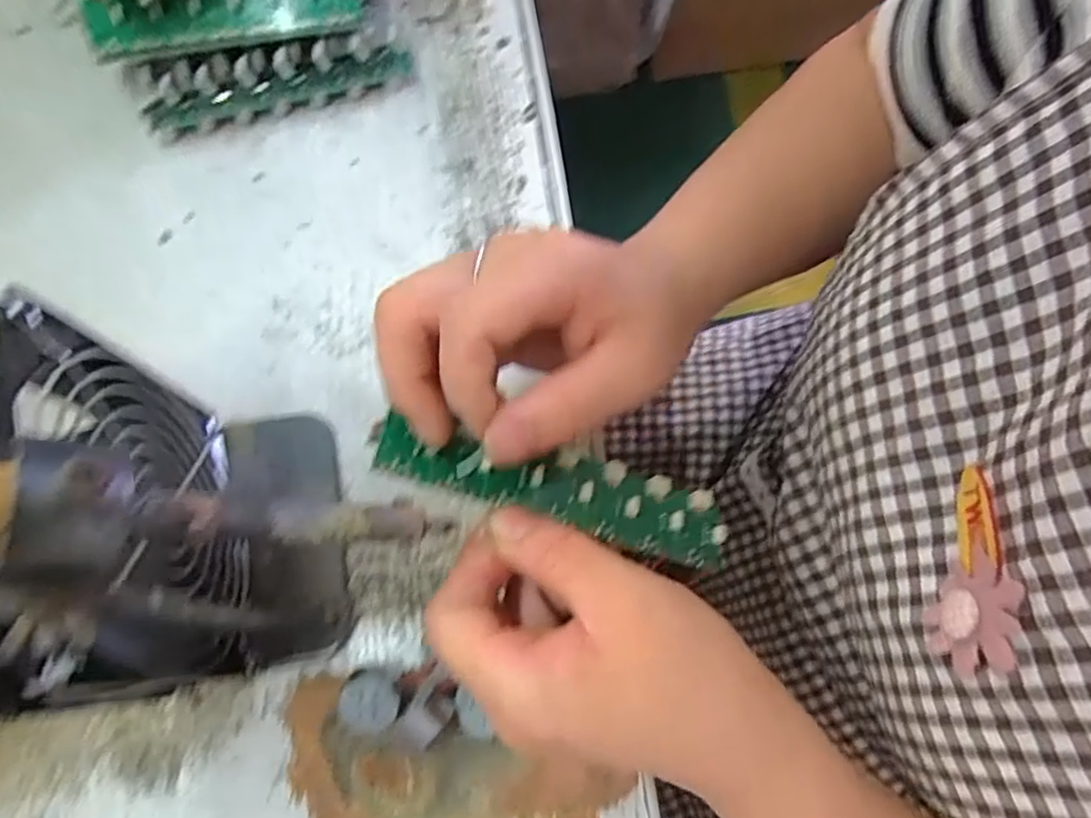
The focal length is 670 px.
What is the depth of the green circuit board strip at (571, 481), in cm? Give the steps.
Edges: (376, 425), (724, 540)
Real span ~ 13.4 cm
Span in pixels = sqrt((724 - 376)**2 + (540 - 425)**2) = 367 px
Depth = focal length * real span / span in pixels = 670 * 13.4 / 367 = 24.5 cm
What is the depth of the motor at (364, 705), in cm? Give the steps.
Edges: (368, 668), (368, 736)
Real span ~ 2.7 cm
Span in pixels = 736 - 668 = 68 px
Depth = focal length * real span / span in pixels = 670 * 2.7 / 68 = 26.6 cm
